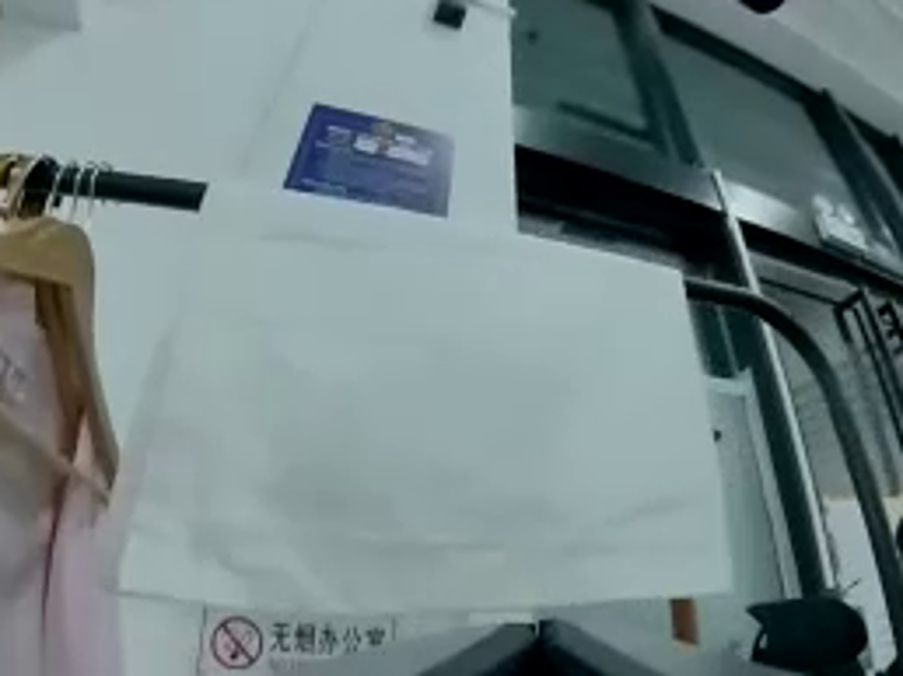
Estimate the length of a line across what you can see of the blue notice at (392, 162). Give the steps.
Physical size ≈ 29.1 cm
Opposite edges: (301, 146), (449, 173)
Size in the image = √((449 - 301)² + (173 - 146)²) = 150 px
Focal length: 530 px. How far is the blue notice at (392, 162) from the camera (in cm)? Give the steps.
Distance from the camera = focal length · physical size / size in the image = 530 · 29.1 / 150 = 102.8 cm
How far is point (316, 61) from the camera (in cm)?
104.9
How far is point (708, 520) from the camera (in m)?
0.39
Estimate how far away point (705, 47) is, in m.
3.16
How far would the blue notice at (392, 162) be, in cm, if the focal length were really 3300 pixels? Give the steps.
Distance from the camera = focal length · physical size / size in the image = 3300 · 29.1 / 150 = 640.2 cm
